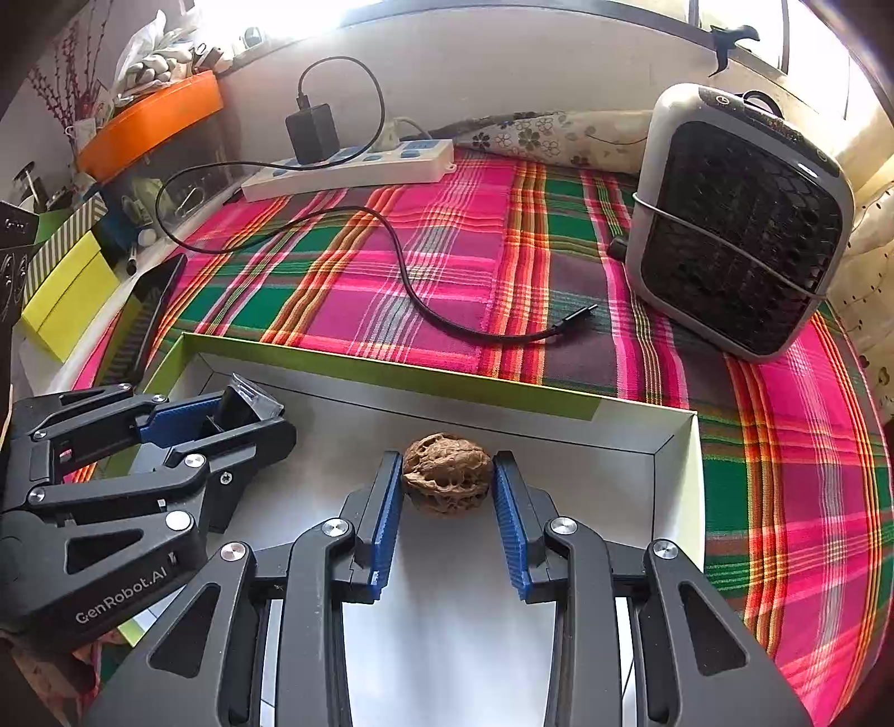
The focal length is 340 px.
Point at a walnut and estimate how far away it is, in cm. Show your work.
Location: (448, 473)
Opposite edges: (403, 466), (490, 482)
Size in pixels = √((490 - 403)² + (482 - 466)²) = 88 px
Real size ≈ 2.9 cm
Distance = focal length · real size / size in pixels = 340 · 2.9 / 88 = 11.2 cm
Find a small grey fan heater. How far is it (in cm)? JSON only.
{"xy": [733, 281], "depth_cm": 11.7}
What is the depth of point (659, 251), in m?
0.139
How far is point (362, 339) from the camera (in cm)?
17.4
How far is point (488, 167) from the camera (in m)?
0.307
